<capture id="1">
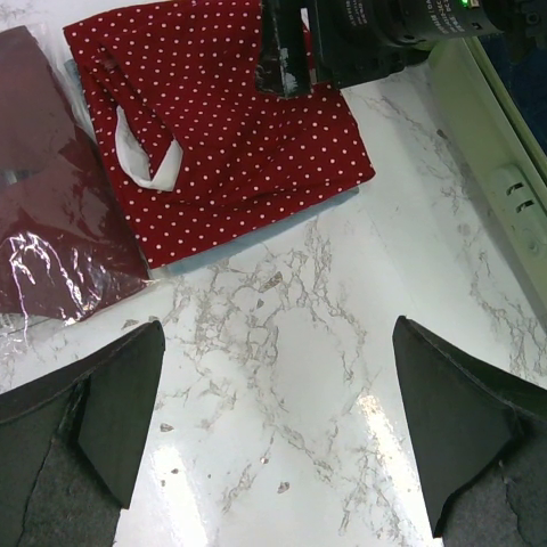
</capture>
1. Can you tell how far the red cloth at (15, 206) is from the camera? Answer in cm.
36.8 centimetres.
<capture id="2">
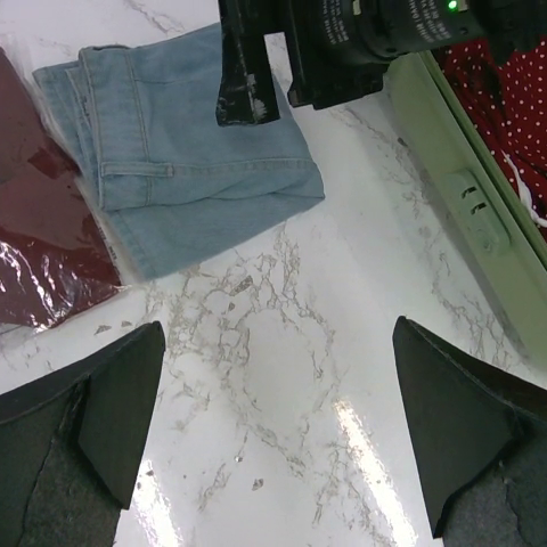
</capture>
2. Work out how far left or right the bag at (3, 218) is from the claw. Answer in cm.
23.3 centimetres to the left.
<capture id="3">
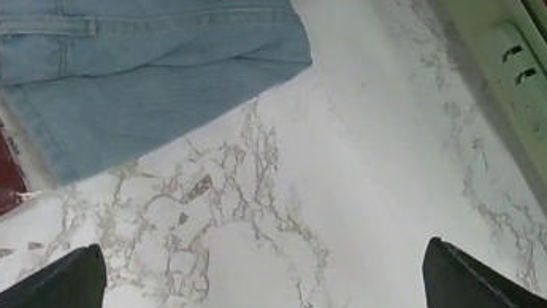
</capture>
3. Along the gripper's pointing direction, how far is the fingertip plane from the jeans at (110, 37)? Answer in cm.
23.7 centimetres.
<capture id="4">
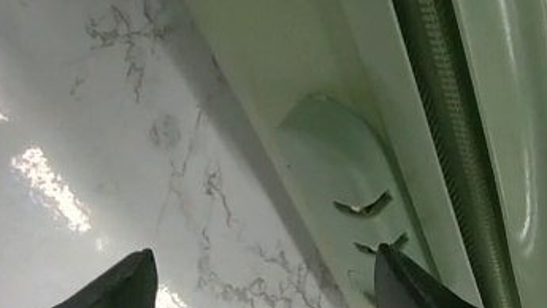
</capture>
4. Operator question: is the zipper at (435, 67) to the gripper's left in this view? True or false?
False.
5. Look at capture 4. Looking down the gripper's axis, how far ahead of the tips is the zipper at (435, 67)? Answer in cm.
1.3 centimetres.
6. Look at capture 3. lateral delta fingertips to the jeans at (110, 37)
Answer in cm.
9.8 centimetres to the left.
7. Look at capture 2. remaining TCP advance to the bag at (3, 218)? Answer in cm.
19.5 centimetres.
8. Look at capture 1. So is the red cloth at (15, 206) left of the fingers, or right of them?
Left.
